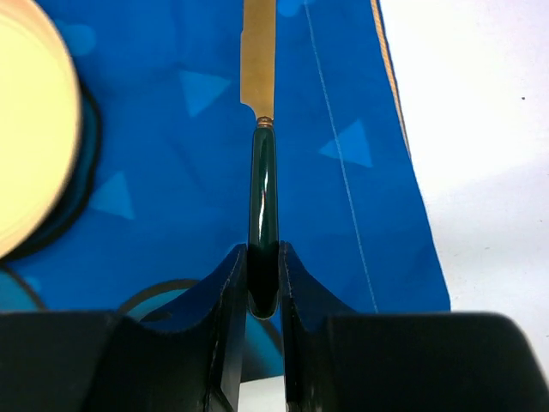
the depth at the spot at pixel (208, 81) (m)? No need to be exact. 0.22
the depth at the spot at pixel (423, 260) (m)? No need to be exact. 0.21
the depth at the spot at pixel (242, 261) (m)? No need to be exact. 0.12
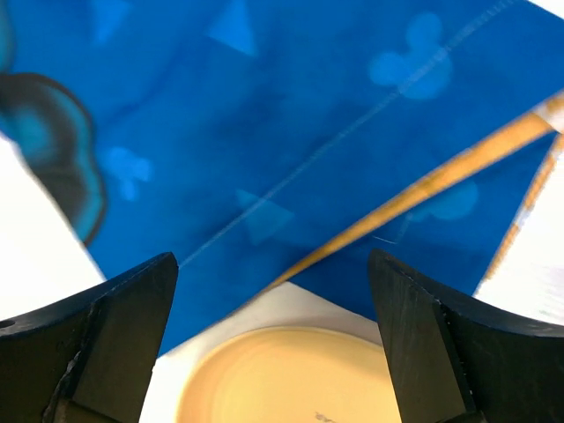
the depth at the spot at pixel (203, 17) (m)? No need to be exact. 0.20
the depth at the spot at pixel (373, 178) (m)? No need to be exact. 0.18
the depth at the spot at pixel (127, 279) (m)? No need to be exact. 0.11
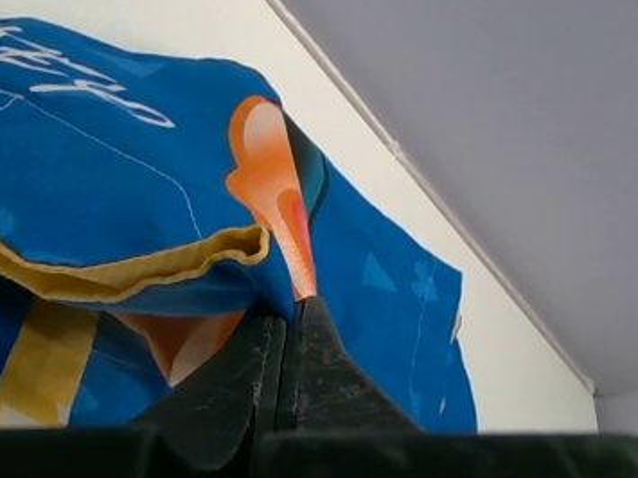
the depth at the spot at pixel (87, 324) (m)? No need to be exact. 0.30
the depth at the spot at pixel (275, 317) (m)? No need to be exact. 0.13
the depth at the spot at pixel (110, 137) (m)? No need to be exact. 0.20
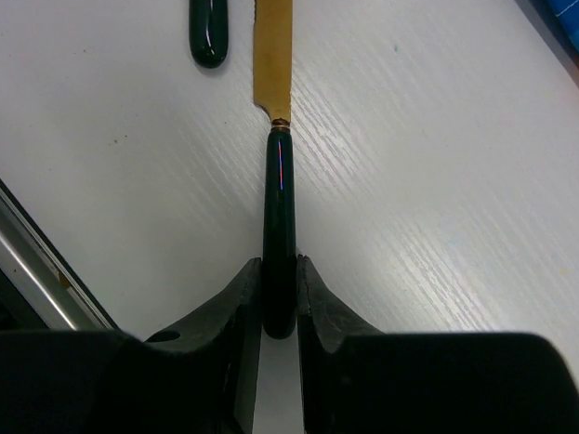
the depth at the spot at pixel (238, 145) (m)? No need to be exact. 0.15
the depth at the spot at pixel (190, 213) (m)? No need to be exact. 0.15
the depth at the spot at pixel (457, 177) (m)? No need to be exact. 0.15
